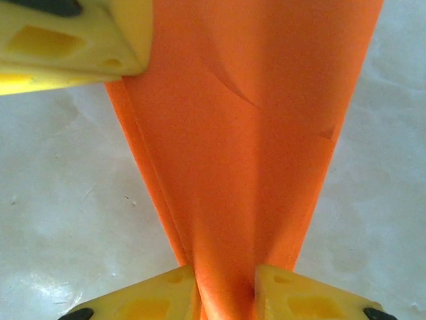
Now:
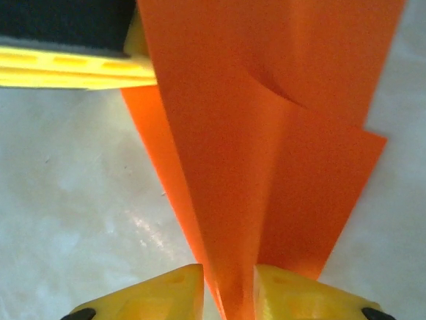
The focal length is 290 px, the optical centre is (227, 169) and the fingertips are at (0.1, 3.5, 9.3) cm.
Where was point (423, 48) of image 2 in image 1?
[390, 75]
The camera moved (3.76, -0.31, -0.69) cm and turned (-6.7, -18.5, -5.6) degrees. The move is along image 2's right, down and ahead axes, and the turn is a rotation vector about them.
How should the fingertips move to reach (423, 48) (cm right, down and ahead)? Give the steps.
Match in image 1: (390, 75)
Lens distortion: small
With the camera's turn undone = (390, 75) rotated by (6.7, 18.5, 5.6) degrees = (578, 27)
Shift in x = 578 - 423 = 155 px
Pixels from centre = 578 - 227 = 351 px
Depth = (focal length · move right - pixels from centre · move ahead) / shift = (290 · 3.76 - 351 · (-0.69)) / 155 = (1090.4 - (-242.19)) / 155 = 1332.59 / 155 = 8.6 cm
Right of the camera ≈ 5.9 cm
Down from the camera ≈ -3.7 cm
From the fingertips = (right, down, depth) - fingertips = (5.9, -3.7, 8.6) - (0.1, 3.5, 9.3) = (5.8, -7.2, -0.7) cm
Would the fingertips close on that exact spot? no
